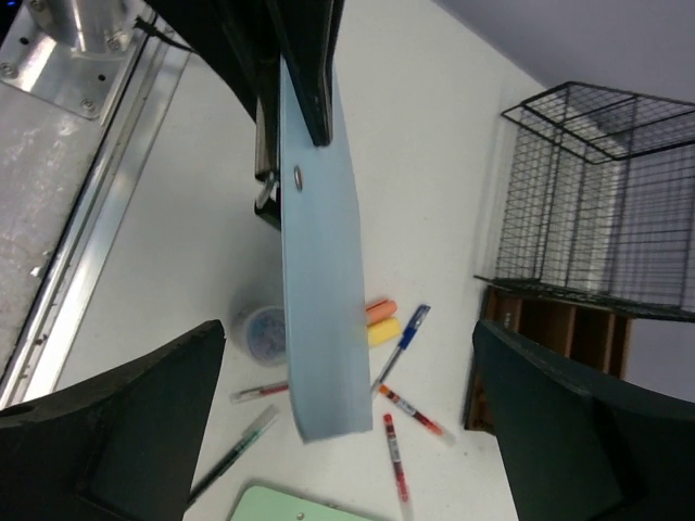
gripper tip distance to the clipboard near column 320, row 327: 37 mm
